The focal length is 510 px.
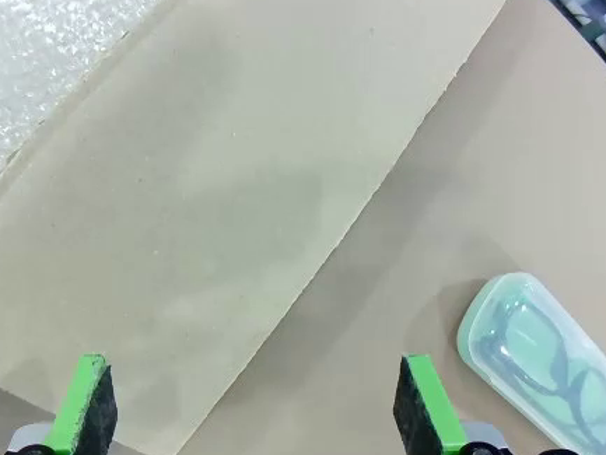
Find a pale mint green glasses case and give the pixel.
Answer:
[550, 368]

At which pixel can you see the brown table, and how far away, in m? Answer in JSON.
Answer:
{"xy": [571, 172], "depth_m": 0.309}

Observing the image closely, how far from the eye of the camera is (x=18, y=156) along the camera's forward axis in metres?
0.132

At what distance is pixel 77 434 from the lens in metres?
0.100

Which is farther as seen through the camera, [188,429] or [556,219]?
[556,219]

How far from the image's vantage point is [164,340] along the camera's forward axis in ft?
0.601

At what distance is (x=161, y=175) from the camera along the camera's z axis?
161mm

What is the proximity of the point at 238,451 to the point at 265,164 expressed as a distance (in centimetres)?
14.2

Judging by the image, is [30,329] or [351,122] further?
[351,122]

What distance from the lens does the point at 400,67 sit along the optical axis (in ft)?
0.751

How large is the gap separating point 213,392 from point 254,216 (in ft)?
0.261

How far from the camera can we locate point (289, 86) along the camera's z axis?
18.6 centimetres

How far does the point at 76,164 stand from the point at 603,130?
0.349 metres

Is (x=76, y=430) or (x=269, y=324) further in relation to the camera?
(x=269, y=324)

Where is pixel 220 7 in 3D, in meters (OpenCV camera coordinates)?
(-0.027, -0.074, 0.158)

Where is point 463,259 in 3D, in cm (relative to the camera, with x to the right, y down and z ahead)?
(9.2, 1.8, 27.8)

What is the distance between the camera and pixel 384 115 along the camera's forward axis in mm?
230

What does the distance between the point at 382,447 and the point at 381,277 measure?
0.092 metres

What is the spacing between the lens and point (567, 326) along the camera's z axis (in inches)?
10.44
